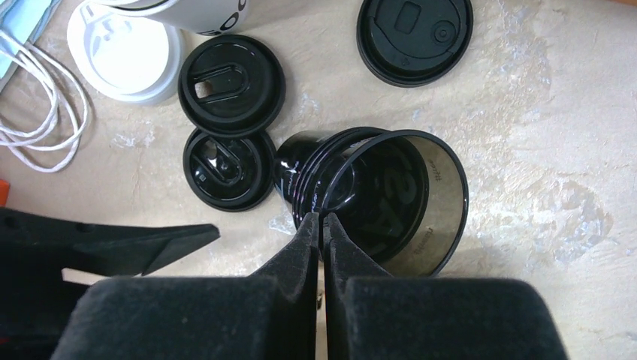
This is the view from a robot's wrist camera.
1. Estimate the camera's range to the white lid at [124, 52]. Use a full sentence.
The image puts the white lid at [124, 52] at a depth of 0.266 m.
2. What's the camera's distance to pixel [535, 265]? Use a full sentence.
The depth of pixel [535, 265] is 0.295 m.
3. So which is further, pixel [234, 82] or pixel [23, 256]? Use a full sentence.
Looking at pixel [234, 82] and pixel [23, 256], the one further back is pixel [234, 82].
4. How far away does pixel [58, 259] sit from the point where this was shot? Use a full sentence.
The distance between the lens and pixel [58, 259] is 0.178 m.
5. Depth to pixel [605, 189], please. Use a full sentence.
From the viewpoint of this photo, pixel [605, 189] is 0.276 m away.
